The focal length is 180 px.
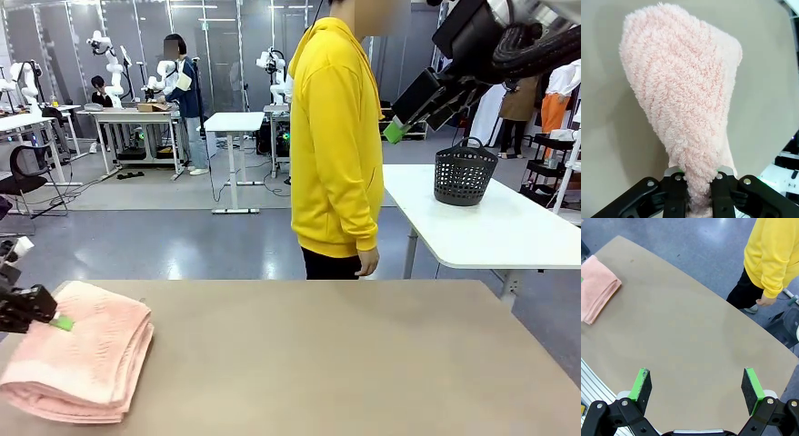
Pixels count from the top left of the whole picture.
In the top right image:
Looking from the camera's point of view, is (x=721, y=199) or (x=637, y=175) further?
(x=637, y=175)

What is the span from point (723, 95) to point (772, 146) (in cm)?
51.4

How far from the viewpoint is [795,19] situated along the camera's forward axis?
315.6cm

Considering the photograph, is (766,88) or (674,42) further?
(766,88)

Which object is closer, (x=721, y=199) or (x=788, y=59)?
(x=721, y=199)

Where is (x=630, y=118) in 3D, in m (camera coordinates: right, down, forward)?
(-0.077, 0.012, 0.220)

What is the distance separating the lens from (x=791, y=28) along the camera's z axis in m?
0.697

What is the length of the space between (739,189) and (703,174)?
2.5 centimetres

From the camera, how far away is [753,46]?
423 millimetres

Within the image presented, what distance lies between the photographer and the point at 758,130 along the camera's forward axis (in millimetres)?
455

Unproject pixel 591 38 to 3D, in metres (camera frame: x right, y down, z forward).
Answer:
(-0.118, -0.083, 0.176)

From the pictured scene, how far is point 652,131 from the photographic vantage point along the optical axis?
9.57 inches

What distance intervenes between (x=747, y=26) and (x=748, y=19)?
22mm

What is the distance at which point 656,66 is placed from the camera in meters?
0.091

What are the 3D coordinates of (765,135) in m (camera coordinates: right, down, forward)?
(0.224, 0.078, 0.491)

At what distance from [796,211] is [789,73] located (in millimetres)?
704

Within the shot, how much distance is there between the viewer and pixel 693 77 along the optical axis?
0.321 feet

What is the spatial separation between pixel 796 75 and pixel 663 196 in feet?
2.794

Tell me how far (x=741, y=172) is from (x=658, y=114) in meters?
0.375

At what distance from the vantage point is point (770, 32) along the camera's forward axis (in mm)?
508

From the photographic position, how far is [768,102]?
0.490 metres

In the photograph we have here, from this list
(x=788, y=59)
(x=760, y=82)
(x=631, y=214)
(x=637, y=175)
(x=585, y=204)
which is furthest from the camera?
(x=788, y=59)

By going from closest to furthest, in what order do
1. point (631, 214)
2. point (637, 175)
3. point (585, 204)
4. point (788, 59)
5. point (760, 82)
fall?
point (631, 214) < point (585, 204) < point (637, 175) < point (760, 82) < point (788, 59)
